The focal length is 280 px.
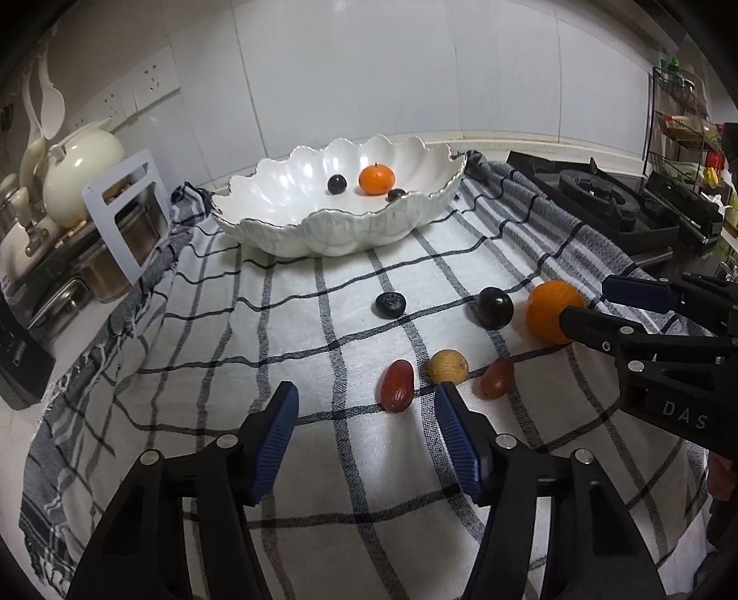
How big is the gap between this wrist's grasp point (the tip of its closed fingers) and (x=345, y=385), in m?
0.04

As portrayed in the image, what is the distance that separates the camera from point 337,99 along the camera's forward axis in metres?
0.35

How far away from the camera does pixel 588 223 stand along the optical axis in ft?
0.64

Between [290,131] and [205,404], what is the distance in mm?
404

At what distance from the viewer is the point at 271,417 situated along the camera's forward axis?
3.53 inches

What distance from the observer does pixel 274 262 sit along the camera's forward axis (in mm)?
277

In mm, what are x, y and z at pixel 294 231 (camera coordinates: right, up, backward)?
(-53, 62, -202)

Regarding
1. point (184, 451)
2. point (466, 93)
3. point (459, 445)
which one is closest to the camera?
point (459, 445)

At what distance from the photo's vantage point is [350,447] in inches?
5.59

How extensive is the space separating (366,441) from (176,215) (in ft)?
1.38

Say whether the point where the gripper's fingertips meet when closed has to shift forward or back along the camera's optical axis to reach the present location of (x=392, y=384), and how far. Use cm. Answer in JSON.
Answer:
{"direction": "forward", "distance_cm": 2.3}

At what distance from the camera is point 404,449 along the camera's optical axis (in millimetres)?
138

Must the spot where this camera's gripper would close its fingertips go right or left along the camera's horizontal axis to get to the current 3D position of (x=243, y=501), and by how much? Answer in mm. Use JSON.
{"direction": "left", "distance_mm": 33}

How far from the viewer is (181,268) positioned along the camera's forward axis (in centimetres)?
28.6

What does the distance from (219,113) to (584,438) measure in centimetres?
56.0

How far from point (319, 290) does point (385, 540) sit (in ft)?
0.63

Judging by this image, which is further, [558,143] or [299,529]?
[558,143]

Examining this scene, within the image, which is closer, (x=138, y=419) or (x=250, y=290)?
(x=138, y=419)

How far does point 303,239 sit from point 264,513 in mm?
189

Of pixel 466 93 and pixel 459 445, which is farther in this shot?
pixel 466 93

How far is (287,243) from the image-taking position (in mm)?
218

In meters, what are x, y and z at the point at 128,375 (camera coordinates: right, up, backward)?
(-0.209, -0.055, -0.181)

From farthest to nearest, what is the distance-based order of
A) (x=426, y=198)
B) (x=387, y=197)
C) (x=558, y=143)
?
1. (x=558, y=143)
2. (x=387, y=197)
3. (x=426, y=198)

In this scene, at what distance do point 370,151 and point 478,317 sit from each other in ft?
1.04

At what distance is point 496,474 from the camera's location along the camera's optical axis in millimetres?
65

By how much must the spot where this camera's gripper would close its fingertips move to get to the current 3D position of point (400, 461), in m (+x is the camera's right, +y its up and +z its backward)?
(0.019, -0.043, -0.003)

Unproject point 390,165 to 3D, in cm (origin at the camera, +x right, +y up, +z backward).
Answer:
(3.6, 21.3, -37.0)
